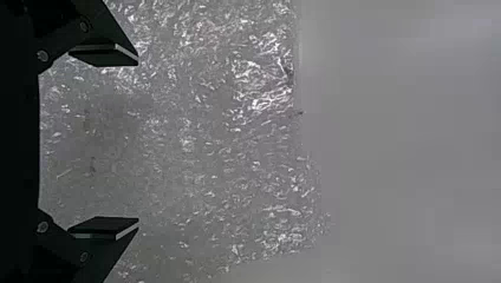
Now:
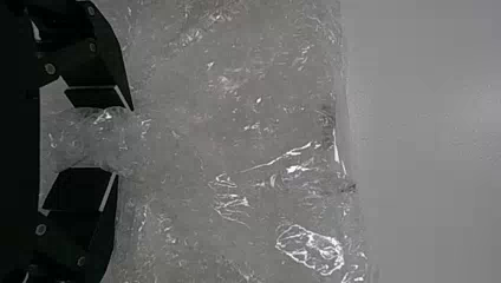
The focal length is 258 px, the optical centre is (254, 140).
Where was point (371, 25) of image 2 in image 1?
out of view
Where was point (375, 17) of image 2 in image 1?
out of view
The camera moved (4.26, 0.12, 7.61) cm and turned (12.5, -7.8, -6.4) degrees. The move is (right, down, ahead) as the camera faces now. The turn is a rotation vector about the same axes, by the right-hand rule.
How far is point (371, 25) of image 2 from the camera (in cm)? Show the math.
Match in image 1: out of view, so can't triangulate
Depth by eye ≈ 18.5 cm
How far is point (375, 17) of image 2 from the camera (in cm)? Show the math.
Match in image 1: out of view, so can't triangulate
Depth by eye ≈ 18.5 cm
